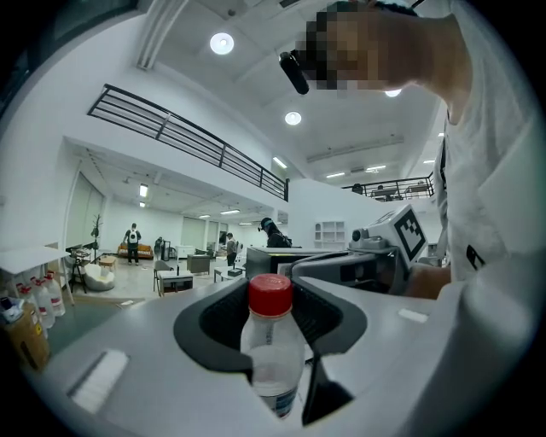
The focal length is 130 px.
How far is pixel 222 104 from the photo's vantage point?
9.889ft

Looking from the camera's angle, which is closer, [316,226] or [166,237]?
[316,226]

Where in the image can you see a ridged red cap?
(270, 294)

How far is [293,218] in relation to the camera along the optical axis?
16.052 feet

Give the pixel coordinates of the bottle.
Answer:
(271,346)

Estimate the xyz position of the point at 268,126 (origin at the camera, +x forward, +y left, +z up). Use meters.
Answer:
(4.606, 0.023, 3.558)

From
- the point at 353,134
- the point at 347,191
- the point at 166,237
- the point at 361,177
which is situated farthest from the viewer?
the point at 361,177

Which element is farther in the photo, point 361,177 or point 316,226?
point 361,177

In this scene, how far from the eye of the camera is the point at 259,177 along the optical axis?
423.1cm

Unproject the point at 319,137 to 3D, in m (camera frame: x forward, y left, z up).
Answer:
(5.208, -2.338, 3.560)

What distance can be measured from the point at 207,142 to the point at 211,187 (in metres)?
1.132

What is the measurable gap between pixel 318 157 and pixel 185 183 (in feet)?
21.374

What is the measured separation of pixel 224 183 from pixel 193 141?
1.225 metres

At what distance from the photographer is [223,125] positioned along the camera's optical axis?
3.156m

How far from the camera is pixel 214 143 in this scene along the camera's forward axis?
2.821 m

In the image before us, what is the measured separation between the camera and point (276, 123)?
187.24 inches

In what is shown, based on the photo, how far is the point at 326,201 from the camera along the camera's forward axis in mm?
4241

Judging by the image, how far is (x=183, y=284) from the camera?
2.126 meters

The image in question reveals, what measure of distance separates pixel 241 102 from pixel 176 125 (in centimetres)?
255.9
